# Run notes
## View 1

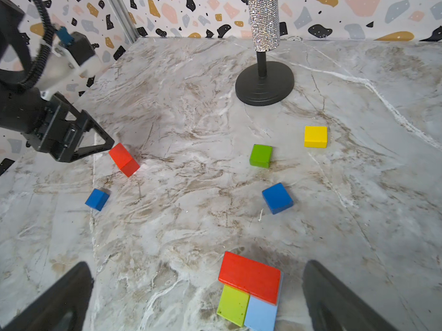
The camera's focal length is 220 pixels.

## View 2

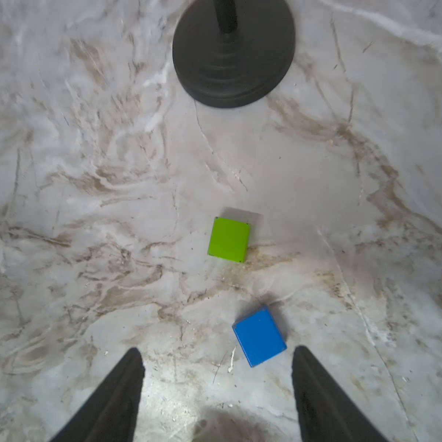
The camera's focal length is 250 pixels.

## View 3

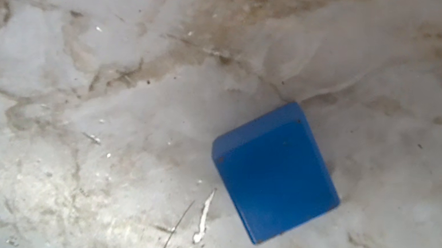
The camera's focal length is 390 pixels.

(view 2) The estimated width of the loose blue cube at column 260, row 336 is 0.030 m.
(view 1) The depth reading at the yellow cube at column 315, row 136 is 0.326 m.
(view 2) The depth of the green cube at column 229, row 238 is 0.196 m.
